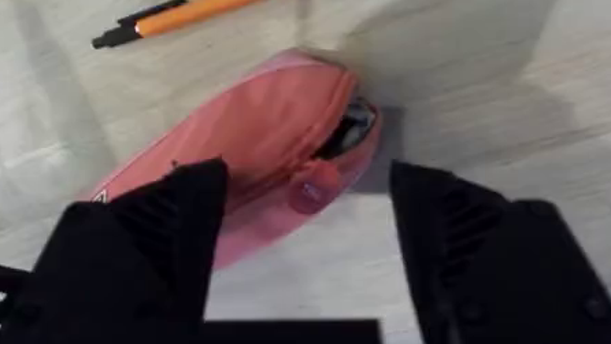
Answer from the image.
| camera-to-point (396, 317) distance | 322mm. |
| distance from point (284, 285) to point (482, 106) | 168mm. |
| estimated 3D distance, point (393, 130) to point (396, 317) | 122mm. |
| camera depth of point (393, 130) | 280mm. |
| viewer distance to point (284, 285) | 333mm. |
